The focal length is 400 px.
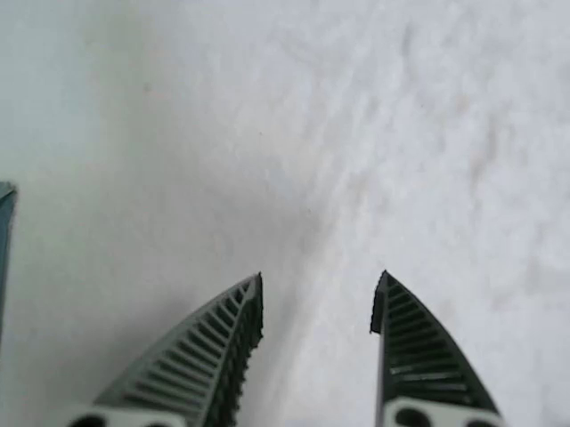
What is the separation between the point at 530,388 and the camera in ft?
0.469

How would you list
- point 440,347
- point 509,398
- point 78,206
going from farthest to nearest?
point 78,206, point 509,398, point 440,347

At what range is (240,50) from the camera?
16.3cm

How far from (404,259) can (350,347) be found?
1.54 inches

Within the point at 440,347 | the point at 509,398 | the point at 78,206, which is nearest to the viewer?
the point at 440,347

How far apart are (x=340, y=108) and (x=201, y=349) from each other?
4.08 inches

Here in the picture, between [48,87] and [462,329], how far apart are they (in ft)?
0.640

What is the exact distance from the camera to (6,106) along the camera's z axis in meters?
0.177

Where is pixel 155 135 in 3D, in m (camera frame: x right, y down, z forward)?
(-0.054, -0.033, 0.167)

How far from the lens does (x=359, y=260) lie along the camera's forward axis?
0.502 ft

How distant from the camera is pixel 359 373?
0.152m

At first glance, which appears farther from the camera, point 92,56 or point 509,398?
point 92,56

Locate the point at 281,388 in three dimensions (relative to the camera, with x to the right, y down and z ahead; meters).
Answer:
(-0.001, 0.067, 0.156)

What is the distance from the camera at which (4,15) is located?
0.589 ft

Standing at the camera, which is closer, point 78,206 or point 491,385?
point 491,385

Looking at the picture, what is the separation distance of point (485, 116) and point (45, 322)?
0.637 ft

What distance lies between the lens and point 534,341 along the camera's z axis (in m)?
0.143

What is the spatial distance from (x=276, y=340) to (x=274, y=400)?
23 mm

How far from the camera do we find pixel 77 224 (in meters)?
0.171

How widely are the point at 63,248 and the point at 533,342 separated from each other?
7.36 inches

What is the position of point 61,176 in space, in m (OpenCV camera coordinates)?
(-0.096, -0.017, 0.173)

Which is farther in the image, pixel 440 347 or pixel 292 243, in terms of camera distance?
pixel 292 243

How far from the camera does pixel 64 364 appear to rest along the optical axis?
0.169 meters
